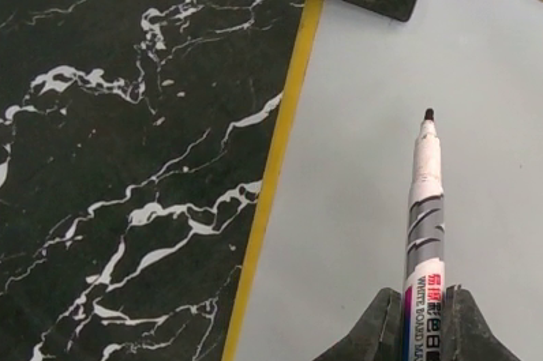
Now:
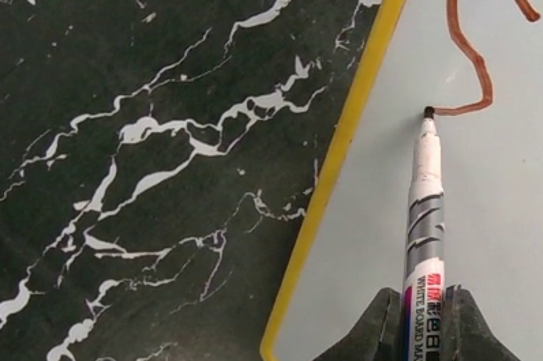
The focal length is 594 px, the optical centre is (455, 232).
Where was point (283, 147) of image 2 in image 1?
hidden
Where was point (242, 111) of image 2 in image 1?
[234, 195]
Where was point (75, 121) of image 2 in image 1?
[92, 208]
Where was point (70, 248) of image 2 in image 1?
[80, 316]
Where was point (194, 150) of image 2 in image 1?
[192, 230]
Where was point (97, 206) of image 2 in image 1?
[106, 279]
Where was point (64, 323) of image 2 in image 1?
out of view
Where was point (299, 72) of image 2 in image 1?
hidden
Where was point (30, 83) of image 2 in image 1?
[57, 177]
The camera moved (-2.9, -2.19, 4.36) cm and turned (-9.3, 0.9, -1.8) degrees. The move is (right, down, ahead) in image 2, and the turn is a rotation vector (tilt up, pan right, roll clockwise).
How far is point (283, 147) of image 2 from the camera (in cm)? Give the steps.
In image 1: hidden, so can't triangulate
Depth by eye: about 34.0 cm
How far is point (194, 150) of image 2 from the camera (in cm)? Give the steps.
In image 1: (192, 230)
Lens distortion: small
Without the rotation = (192, 230) rotated by (9.3, -0.9, 1.8) degrees = (178, 124)
Parallax in y = 124 - 150 = -26 px
Pixels from centre = 124 - 232 = -108 px
Depth = (focal length * move down - pixels from centre * move ahead) / parallax = (594 * (-2.19) - (-108) * 4.36) / (-26) = (-1300.86 - (-470.88)) / (-26) = -829.98 / (-26) = 31.9 cm
